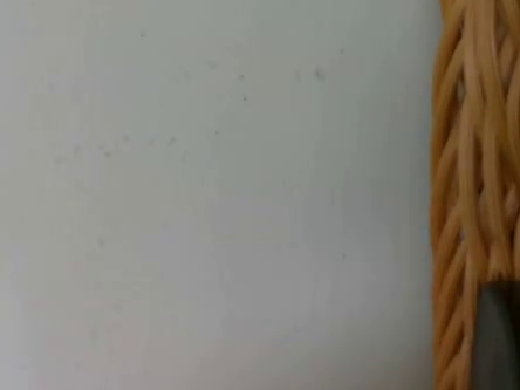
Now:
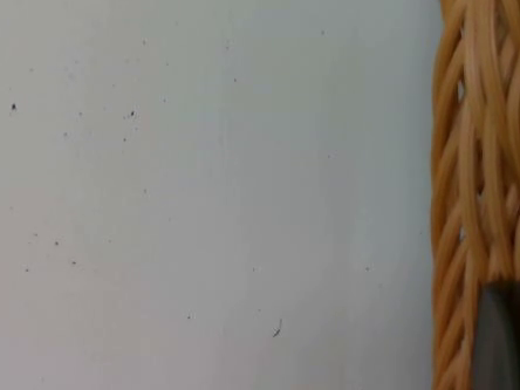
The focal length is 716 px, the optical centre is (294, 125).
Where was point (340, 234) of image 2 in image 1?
out of view
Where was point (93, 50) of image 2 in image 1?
[43, 334]
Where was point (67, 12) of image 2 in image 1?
[10, 289]
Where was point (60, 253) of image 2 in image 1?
out of view
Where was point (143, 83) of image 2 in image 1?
[111, 364]
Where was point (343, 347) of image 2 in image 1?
out of view
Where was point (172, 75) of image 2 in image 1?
[151, 346]
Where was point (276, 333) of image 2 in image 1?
out of view
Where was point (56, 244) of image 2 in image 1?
out of view
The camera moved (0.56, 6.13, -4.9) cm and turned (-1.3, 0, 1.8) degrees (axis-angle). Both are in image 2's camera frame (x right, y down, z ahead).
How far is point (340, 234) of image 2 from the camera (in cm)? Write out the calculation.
Match in image 1: out of view, so can't triangulate
Depth ~ 25.0 cm
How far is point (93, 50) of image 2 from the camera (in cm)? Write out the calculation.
Match in image 1: (43, 334)
Lens distortion: small
Corrected for the turn = (43, 334) rotated by (1.3, 0, -1.8) degrees = (51, 324)
Parallax in y = 324 - 50 = 274 px
Pixels from centre = 324 - 125 = 199 px
Depth = (focal length * move down - pixels from centre * move ahead) / parallax = (716 * 6.13 - 199 * (-4.9)) / 274 = (4389.08 - (-975.1)) / 274 = 5364.18 / 274 = 19.6 cm
